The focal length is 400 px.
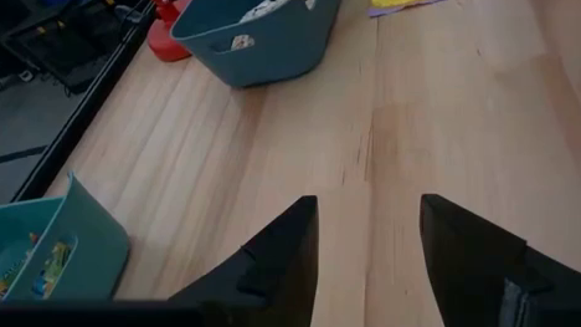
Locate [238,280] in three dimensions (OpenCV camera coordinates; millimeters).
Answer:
(-8, 18, 65)

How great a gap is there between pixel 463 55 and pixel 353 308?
215 mm

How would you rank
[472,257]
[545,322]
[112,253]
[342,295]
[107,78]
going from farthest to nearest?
[107,78]
[112,253]
[342,295]
[472,257]
[545,322]

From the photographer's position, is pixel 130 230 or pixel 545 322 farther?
pixel 130 230

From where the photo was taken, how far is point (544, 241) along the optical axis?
20.2 cm

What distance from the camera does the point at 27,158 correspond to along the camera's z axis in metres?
2.63

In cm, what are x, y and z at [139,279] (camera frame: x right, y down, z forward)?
(-11.6, 8.9, 32.6)

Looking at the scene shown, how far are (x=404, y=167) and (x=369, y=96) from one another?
85 millimetres

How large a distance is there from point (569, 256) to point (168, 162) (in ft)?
1.12

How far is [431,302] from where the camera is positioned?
212 mm

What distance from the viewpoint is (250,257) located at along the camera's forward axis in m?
0.07

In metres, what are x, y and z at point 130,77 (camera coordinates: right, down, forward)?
(-0.222, -0.121, 0.578)

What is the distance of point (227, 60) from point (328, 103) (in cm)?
10.9

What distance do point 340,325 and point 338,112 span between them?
0.17 meters

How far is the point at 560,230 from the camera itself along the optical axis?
20.1cm

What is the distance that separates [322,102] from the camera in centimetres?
35.5

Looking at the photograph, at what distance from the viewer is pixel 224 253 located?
0.30m

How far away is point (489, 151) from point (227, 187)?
0.21m

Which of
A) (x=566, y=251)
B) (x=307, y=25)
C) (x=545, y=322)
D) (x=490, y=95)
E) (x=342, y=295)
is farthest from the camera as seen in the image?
(x=307, y=25)

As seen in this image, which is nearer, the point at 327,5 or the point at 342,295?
the point at 342,295

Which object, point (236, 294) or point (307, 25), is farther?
point (307, 25)

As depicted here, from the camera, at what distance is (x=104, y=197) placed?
420 millimetres

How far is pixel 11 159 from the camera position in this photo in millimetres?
2717
